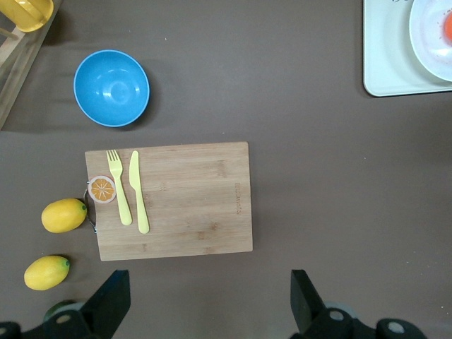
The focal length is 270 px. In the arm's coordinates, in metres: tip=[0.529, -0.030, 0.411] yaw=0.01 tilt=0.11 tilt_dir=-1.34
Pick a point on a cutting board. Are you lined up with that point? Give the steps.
Cutting board: at (196, 188)
Going straight down, the gripper lands at: (218, 164)
Gap right in the picture ≈ -0.046 m
Gap up in the picture ≈ -0.050 m
Picture right, in the arm's axes = (cos(yaw), sin(yaw)) = (cos(0.01), sin(0.01)) = (1.000, 0.010)
Picture up, in the arm's axes = (-sin(yaw), cos(yaw)) = (-0.010, 1.000)
Move = gap right · picture right + gap up · picture up = -0.046 · (1.000, 0.010) + (-0.050) · (-0.010, 1.000) = (-0.045, -0.050) m
Goal = tip + move = (0.529, -0.030) + (-0.045, -0.050) = (0.484, -0.080) m
Distance to move = √((-0.045)² + (-0.050)²) = 0.067 m
Lined up (within 0.02 m)? 0.067 ≥ 0.02, so no
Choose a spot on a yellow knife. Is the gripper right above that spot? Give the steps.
Yellow knife: at (134, 169)
Going straight down, the gripper lands at: (218, 164)
Gap right in the picture ≈ -0.171 m
Gap up in the picture ≈ -0.005 m
Picture right, in the arm's axes = (cos(yaw), sin(yaw)) = (cos(0.01), sin(0.01)) = (1.000, 0.010)
Picture up, in the arm's axes = (-sin(yaw), cos(yaw)) = (-0.010, 1.000)
Move = gap right · picture right + gap up · picture up = -0.171 · (1.000, 0.010) + (-0.005) · (-0.010, 1.000) = (-0.171, -0.007) m
Goal = tip + move = (0.529, -0.030) + (-0.171, -0.007) = (0.358, -0.037) m
Distance to move = √((-0.171)² + (-0.007)²) = 0.171 m
Lined up (within 0.02 m)? 0.171 ≥ 0.02, so no
